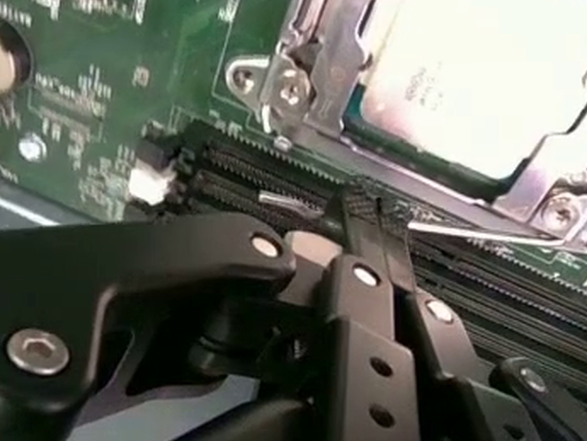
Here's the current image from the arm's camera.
> How far away does the point at (165, 126) sit from the point where this was shot?
A: 18.1cm
B: 39.1cm
A
> Tell me the distance from the viewpoint to the point at (564, 293).
A: 30.2cm
B: 17.5cm
B
> Find the depth of the point at (504, 229).
A: 9.6cm
B: 16.9cm
B
> I'd like to know which is nearer the camera: the point at (201, 91) or the point at (392, 319).
A: the point at (201, 91)
B: the point at (392, 319)
B
> Could you check if the point at (216, 82) is closer to the camera than 30cm?
A: Yes
B: No
A
> Give the depth of the point at (349, 208) relative to the camera.
A: 65.0cm
B: 137.0cm
C: 14.7cm
D: 30.9cm
C
> How far is the point at (165, 126) to the point at (216, 82)?
A: 2.0cm
B: 4.0cm
A
